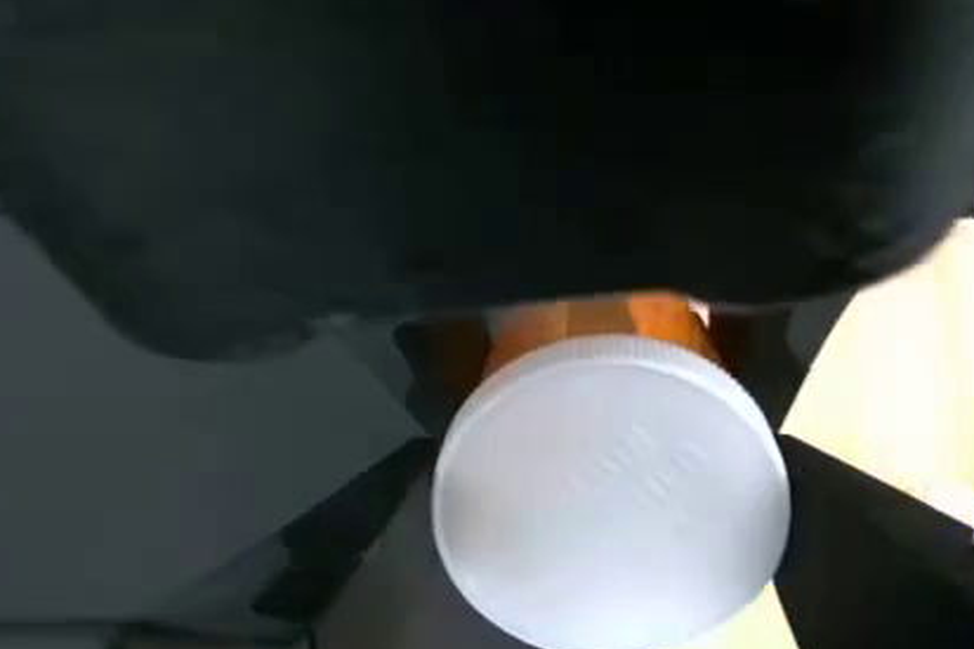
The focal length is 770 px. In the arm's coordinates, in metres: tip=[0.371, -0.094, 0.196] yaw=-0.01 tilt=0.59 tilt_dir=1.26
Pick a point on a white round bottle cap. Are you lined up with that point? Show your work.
White round bottle cap: pixel (609, 508)
Where the gripper would land: (597, 463)
Gap right in the image ≈ -0.003 m
Gap up in the image ≈ -0.006 m
Image right, in the arm's axes = (cos(yaw), sin(yaw)) = (cos(-0.01), sin(-0.01)) = (1.000, -0.010)
Image up, in the arm's axes = (-sin(yaw), cos(yaw)) = (0.010, 1.000)
Move = gap right × image right + gap up × image up = -0.003 × (1.000, -0.010) + (-0.006) × (0.010, 1.000) = (-0.003, -0.006) m
Goal = tip + move = (0.371, -0.094) + (-0.003, -0.006) = (0.368, -0.100) m
Distance to move = √((-0.003)² + (-0.006)²) = 0.007 m
Lined up (within 0.02 m)? 0.007 < 0.02, so yes
